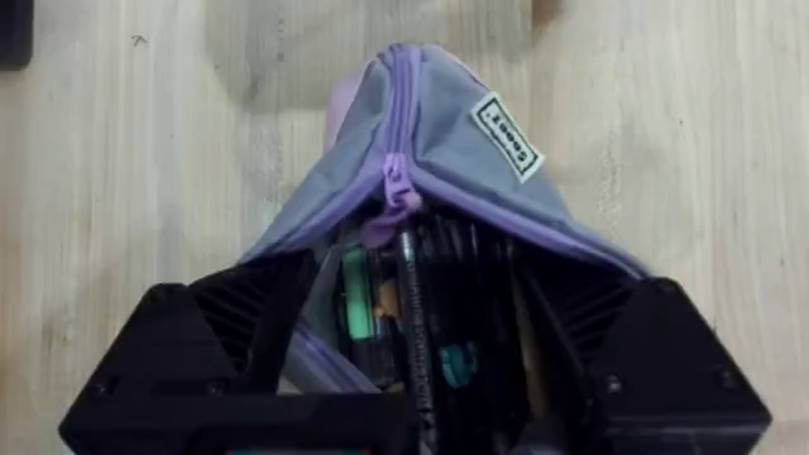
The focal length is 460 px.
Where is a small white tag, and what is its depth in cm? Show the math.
Pixel: (489, 114)
Edges: (480, 101), (535, 172)
Size in pixels = √((535 − 480)² + (172 − 101)²) = 90 px
Real size ≈ 3.8 cm
Depth = focal length × real size ÷ size in pixels = 460 × 3.8 ÷ 90 = 19.4 cm
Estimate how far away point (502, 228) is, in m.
0.177
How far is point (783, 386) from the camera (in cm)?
23.1
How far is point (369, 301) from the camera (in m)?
0.214
